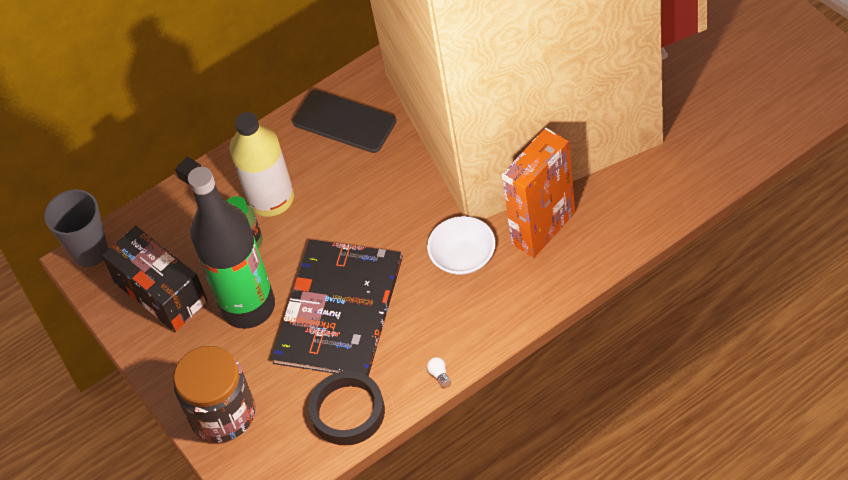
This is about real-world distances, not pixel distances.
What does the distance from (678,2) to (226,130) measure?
1.014m

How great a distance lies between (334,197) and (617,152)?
0.398 metres

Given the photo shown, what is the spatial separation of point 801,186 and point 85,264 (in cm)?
148.2

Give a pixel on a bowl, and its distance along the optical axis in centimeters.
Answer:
(461, 245), 256.8 centimeters

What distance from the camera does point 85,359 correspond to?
3394 millimetres

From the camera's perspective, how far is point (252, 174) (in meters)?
2.553

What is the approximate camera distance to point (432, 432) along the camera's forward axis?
10.910 ft

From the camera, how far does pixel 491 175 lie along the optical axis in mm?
2520

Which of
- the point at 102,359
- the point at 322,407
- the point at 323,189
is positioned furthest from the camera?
the point at 102,359

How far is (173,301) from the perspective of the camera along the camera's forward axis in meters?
2.504

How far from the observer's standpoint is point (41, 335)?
11.590 ft

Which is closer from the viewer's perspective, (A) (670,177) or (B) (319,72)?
(A) (670,177)

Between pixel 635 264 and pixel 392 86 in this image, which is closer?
pixel 635 264

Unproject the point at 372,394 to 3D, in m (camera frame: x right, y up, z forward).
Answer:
(-0.067, -0.200, 2.450)

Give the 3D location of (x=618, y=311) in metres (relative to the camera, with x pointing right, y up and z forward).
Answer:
(0.351, -0.129, 3.416)

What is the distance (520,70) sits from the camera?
237.0 cm

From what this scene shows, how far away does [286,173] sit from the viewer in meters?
2.601

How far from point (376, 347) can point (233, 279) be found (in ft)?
0.697
